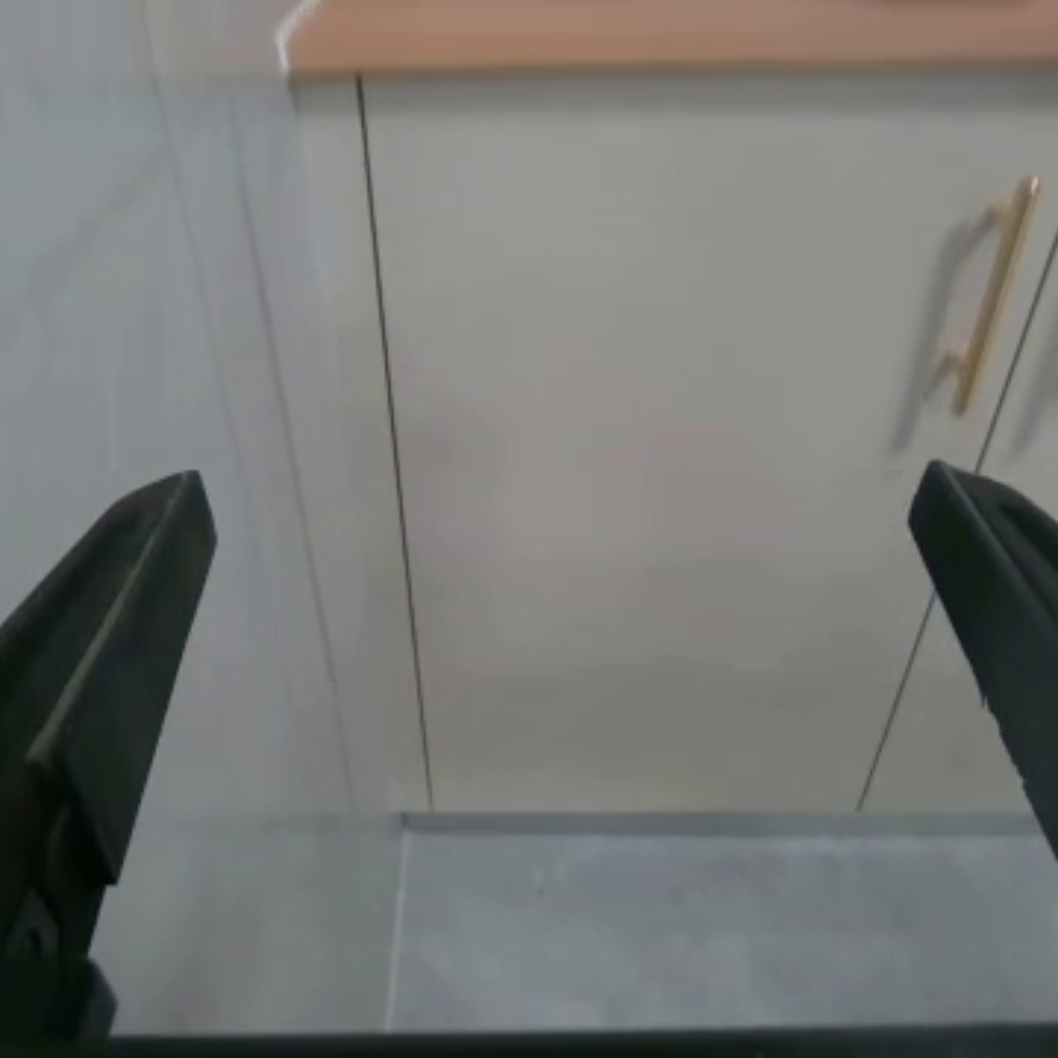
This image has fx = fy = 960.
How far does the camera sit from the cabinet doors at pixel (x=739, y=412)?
61.3 cm

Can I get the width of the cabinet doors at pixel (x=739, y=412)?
37.9 cm

